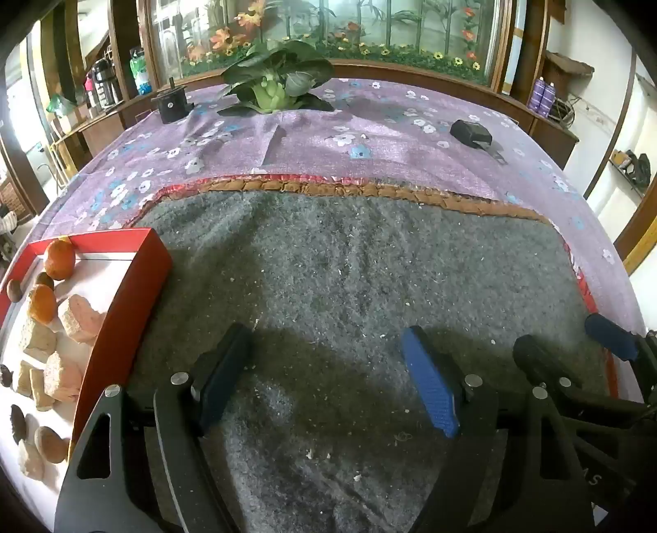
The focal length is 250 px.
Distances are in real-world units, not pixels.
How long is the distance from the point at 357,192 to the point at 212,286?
0.384 feet

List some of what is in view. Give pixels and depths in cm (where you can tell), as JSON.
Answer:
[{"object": "black cylinder", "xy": [171, 105], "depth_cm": 32.5}, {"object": "small black case", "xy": [470, 131], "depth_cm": 25.8}, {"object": "purple flowered tablecloth", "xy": [411, 135]}, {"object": "grey mat", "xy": [349, 267], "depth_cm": 14.3}, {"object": "red box", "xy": [136, 295], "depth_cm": 10.8}, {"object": "leafy green vegetable", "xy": [271, 82], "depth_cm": 26.4}]

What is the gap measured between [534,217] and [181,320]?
278mm

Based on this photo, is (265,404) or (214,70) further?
(214,70)

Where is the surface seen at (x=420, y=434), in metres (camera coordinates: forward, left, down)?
(0.089, -0.042, 0.074)

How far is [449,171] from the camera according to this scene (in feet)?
0.674

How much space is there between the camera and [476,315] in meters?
0.125

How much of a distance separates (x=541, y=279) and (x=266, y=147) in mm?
278

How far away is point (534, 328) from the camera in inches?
4.58

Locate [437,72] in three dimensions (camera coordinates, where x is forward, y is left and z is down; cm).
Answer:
(87.3, -54.8, -96.0)

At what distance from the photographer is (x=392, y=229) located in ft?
0.525

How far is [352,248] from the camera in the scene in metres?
0.151

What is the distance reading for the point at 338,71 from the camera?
0.901 metres

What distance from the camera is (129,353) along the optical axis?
9.9 cm

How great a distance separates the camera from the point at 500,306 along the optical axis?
5.00 inches

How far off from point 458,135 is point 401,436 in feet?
1.157

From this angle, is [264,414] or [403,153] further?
[403,153]

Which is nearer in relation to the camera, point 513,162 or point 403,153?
point 403,153
